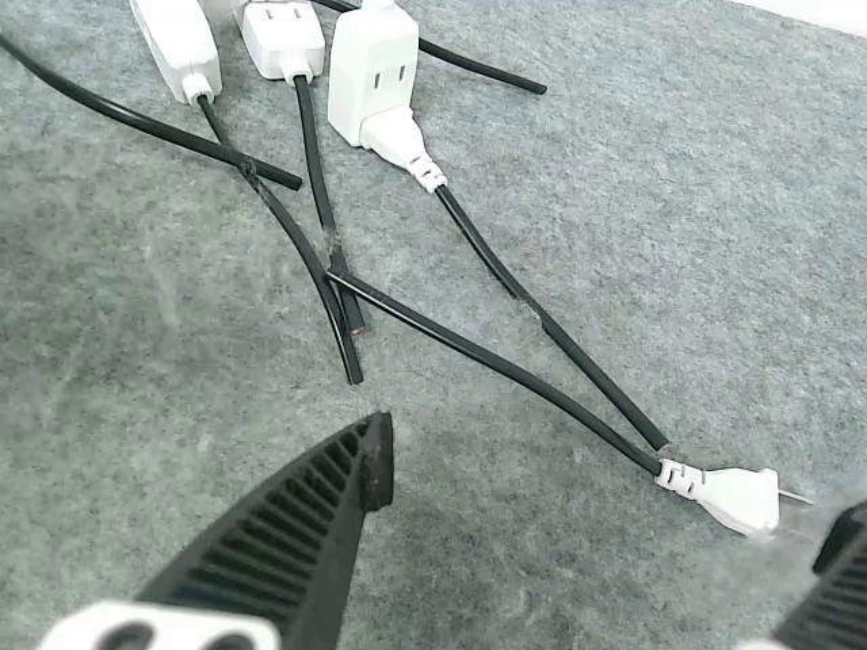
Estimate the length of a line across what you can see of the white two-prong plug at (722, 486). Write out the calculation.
True size ≈ 4.1 cm
Opposite edges: (662, 459), (779, 512)
Size in the image = sqrt((779 - 662)^2 + (512 - 459)^2) = 128 px
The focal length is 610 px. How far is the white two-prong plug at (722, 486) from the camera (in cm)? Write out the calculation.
Depth = focal length * true size / size in the image = 610 * 4.1 / 128 = 19.5 cm
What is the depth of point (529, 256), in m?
0.246
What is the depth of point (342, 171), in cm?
24.5
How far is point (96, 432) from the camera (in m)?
0.173
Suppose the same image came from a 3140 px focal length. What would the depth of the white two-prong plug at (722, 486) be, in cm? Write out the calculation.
Depth = focal length * true size / size in the image = 3140 * 4.1 / 128 = 100.6 cm
